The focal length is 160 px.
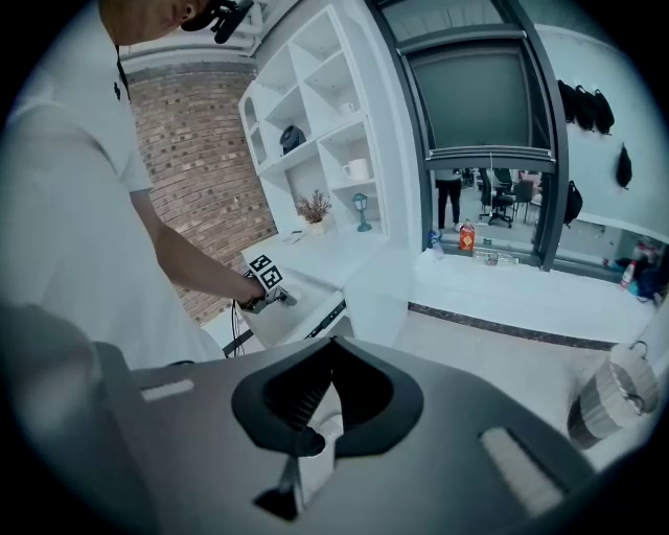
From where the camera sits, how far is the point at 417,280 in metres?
1.020

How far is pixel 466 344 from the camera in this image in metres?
0.794

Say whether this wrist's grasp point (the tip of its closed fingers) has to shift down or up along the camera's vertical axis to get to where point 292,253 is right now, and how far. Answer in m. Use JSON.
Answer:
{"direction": "up", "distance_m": 0.101}

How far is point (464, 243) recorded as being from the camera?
3.113 feet

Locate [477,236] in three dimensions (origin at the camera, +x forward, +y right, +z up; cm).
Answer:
(96.3, 109.5, 20.0)

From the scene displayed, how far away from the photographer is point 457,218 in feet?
3.339

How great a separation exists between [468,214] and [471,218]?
0.041 m

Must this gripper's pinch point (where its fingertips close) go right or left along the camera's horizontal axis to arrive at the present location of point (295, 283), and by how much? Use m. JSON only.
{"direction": "left", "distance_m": 0.185}

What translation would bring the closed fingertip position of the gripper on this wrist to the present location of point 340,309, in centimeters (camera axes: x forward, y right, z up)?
(40.3, 2.6, -10.3)

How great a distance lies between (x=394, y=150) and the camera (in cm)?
61.4

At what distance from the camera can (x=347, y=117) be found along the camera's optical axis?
0.502 m

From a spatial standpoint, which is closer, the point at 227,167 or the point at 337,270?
the point at 337,270

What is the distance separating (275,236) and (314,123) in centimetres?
87.1

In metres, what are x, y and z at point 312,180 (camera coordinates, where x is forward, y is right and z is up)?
(1.138, -0.175, 0.640)

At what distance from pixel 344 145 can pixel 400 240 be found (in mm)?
611

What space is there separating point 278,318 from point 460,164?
1.309 metres

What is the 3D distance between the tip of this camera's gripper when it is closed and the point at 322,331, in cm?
39.3

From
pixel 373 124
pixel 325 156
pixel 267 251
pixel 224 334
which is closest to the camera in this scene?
pixel 373 124

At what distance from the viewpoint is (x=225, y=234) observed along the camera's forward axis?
1109mm

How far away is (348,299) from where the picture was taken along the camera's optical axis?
50.4 centimetres

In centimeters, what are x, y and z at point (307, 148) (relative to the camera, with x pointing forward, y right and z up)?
(78.2, -15.3, 65.0)

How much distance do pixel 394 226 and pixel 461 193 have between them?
74.9cm

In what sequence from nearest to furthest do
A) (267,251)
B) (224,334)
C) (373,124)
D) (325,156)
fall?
(373,124), (325,156), (267,251), (224,334)

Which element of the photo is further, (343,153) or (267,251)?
(267,251)

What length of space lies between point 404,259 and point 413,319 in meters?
0.577

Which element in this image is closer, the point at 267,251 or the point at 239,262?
the point at 267,251

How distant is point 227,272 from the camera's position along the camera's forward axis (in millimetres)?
341
